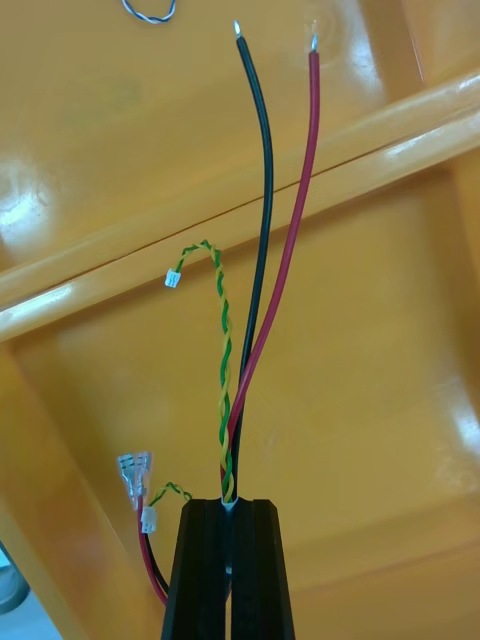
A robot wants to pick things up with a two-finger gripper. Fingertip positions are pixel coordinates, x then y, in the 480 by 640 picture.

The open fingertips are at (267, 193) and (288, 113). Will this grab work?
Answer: No

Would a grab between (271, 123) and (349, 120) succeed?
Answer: Yes

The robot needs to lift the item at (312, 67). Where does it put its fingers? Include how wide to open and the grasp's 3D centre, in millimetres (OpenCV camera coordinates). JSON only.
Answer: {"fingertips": [[283, 104], [341, 108]], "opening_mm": 31, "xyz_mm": [43, -114, 210]}

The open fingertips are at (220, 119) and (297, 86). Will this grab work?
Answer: Yes

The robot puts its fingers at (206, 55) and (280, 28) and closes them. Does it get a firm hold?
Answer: No

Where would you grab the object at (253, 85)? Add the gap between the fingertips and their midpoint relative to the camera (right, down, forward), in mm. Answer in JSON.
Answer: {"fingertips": [[219, 102], [291, 80]], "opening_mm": 41, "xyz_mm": [13, -128, 219]}

